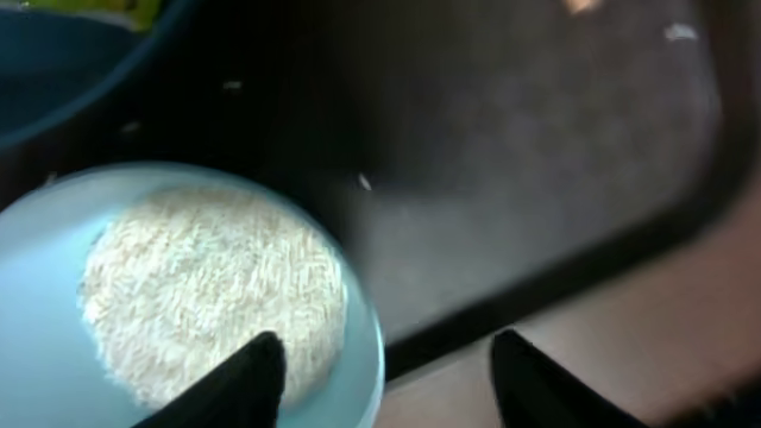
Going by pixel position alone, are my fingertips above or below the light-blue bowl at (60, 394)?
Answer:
In the picture, the fingertips are above the light-blue bowl at (60, 394).
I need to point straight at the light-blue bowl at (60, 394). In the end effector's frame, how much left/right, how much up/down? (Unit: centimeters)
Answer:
It's 11.2 cm left and 4.2 cm down in the gripper's frame.
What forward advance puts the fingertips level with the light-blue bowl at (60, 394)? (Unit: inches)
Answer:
0.8 in or so.
